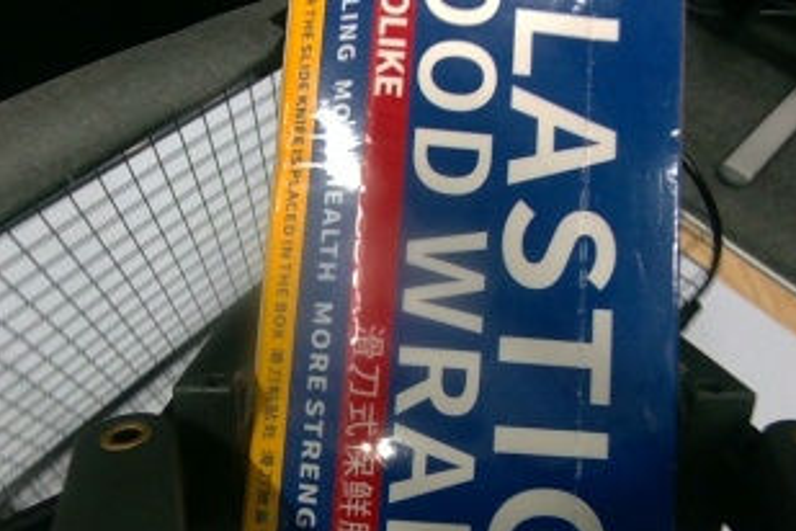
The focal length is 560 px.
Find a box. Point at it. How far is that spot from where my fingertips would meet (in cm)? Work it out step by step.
Where the fingertips would meet: at (421, 352), depth ≈ 11.2 cm
Box: at (503, 297), depth ≈ 6.4 cm
Forward = object depth - fingertip depth = 6.4 - 11.2 = -4.8 cm
Right of the fingertips ≈ 0.5 cm
Down from the fingertips ≈ -1.0 cm
Distance = sqrt(forward^2 + right^2 + down^2) = sqrt((-4.8)^2 + 0.5^2 + (-1.0)^2) = 4.9 cm
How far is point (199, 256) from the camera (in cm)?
37.4
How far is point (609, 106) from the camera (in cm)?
6.5
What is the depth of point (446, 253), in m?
0.064
